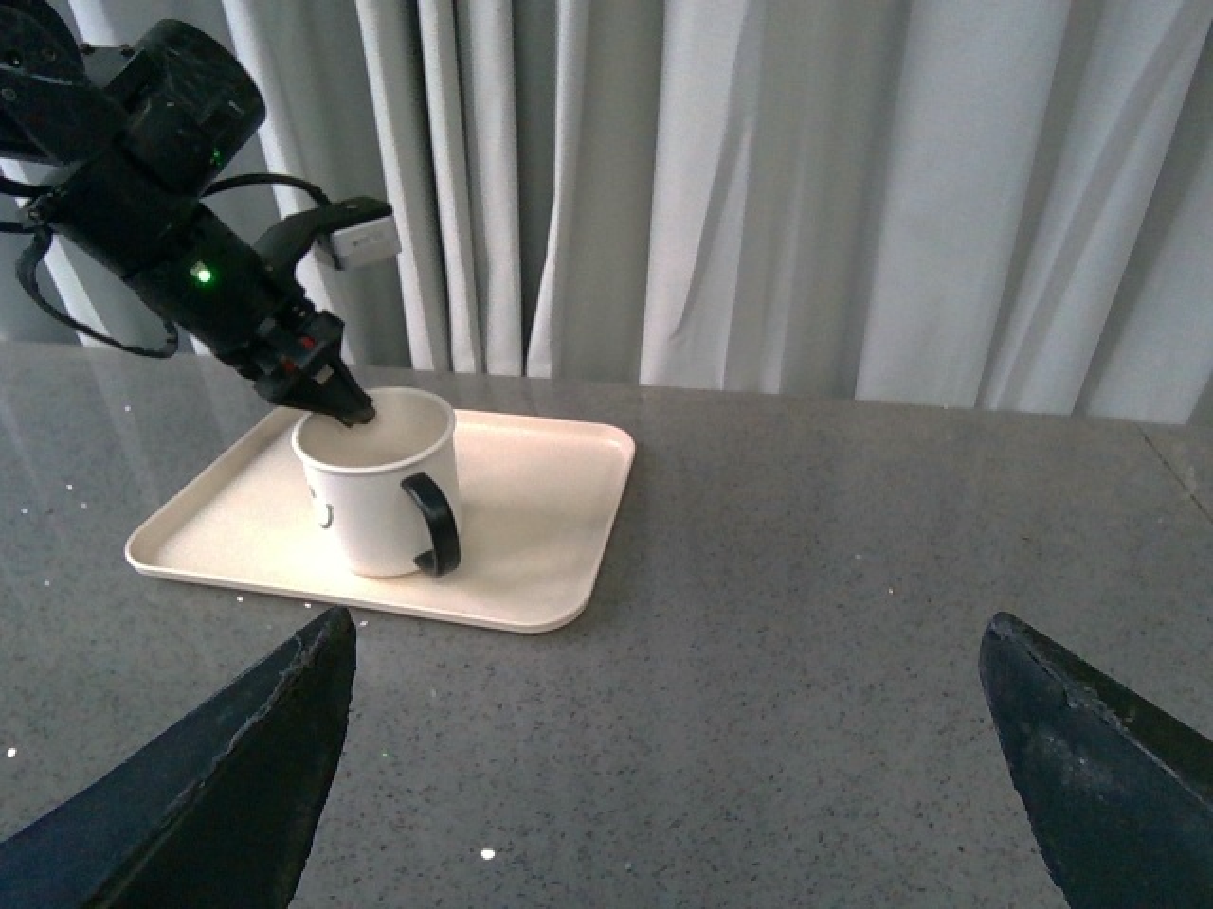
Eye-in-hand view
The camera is 12.1 inches above the work surface.
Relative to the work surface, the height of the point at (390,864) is 0.0 inches.
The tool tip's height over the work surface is 9.3 inches.
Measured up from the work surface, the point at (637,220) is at 5.9 inches.
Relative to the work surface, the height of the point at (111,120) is 10.5 inches.
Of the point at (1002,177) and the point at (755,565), the point at (755,565) is lower.
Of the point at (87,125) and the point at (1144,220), the point at (1144,220) is lower.
